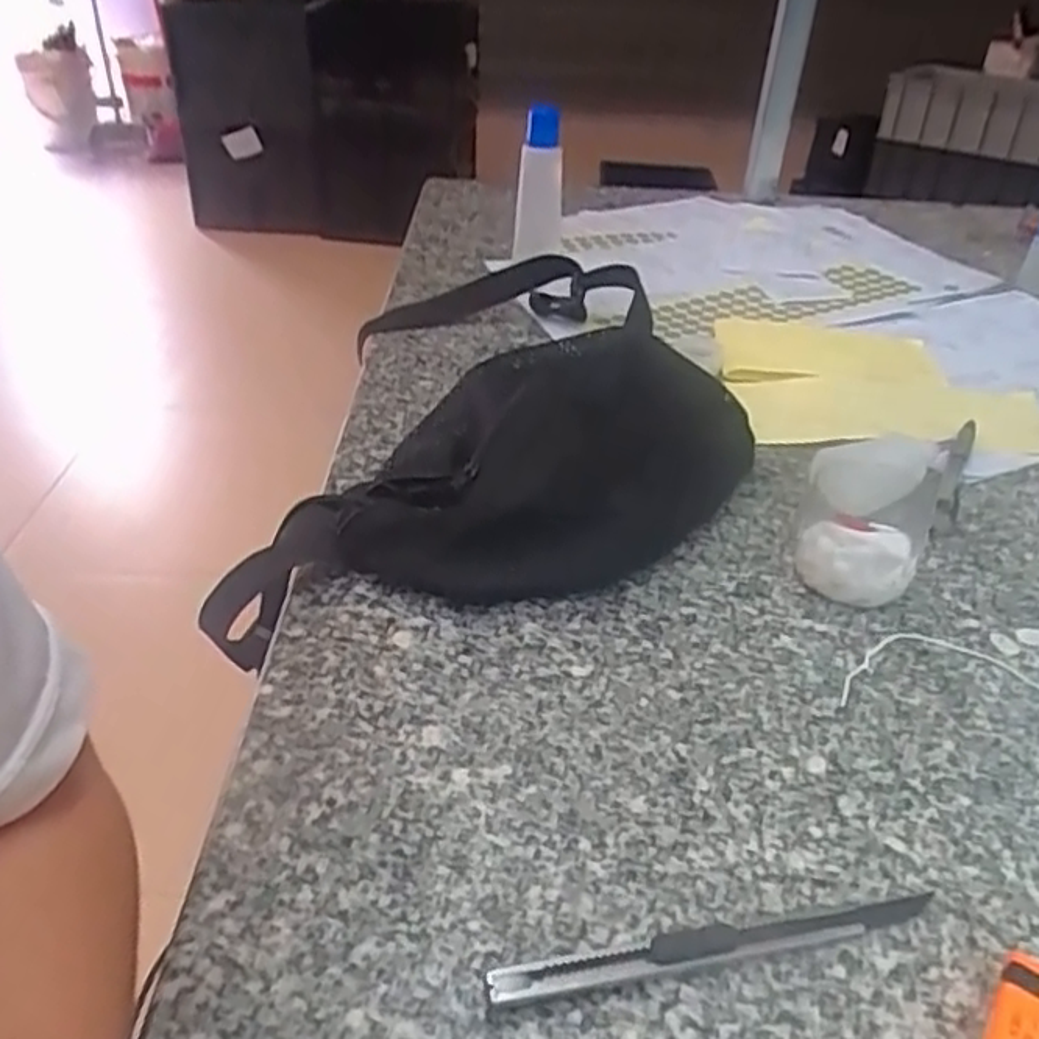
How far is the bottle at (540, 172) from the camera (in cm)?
75.7
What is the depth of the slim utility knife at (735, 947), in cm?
29.5
